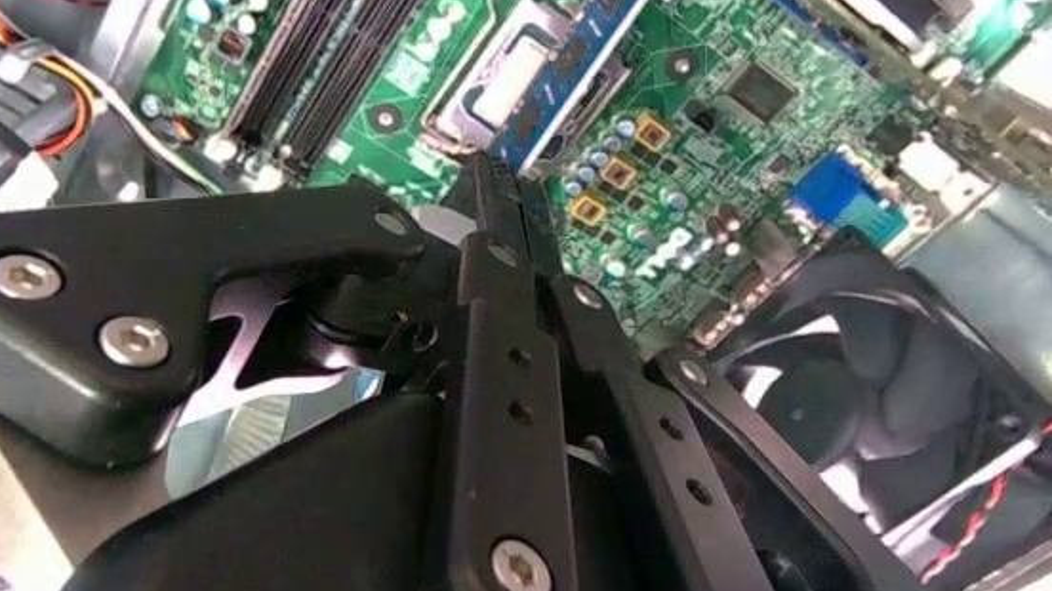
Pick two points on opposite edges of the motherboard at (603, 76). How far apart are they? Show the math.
Actual size ~ 30.3 cm
Edge pixels: (145, 76), (1003, 76)
Size in the image = 1003 - 145 = 858 px
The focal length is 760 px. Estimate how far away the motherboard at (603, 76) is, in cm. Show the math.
Distance = focal length * actual size / size in the image = 760 * 30.3 / 858 = 26.8 cm
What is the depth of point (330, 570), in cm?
6.5
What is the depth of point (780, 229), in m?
0.290
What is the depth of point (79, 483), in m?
0.071
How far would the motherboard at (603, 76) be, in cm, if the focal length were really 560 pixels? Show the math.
Distance = focal length * actual size / size in the image = 560 * 30.3 / 858 = 19.8 cm
